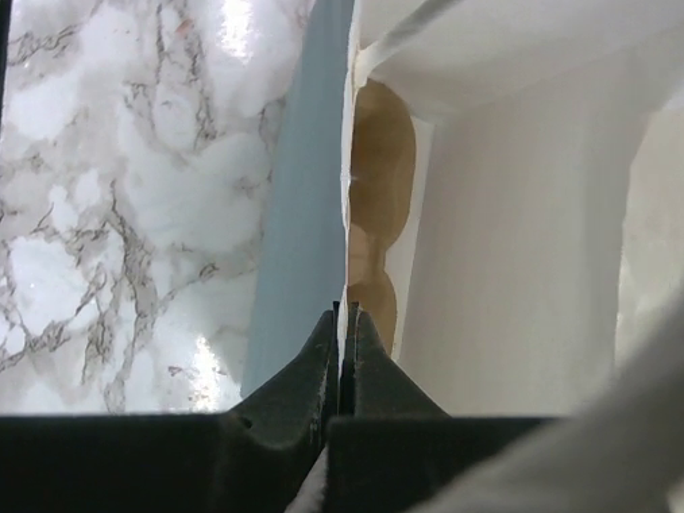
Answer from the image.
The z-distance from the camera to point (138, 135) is 33.5 cm.
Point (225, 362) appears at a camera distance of 36.9 cm.
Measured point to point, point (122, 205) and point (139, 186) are 1.6 cm apart.
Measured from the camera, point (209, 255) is 35.8 cm away.
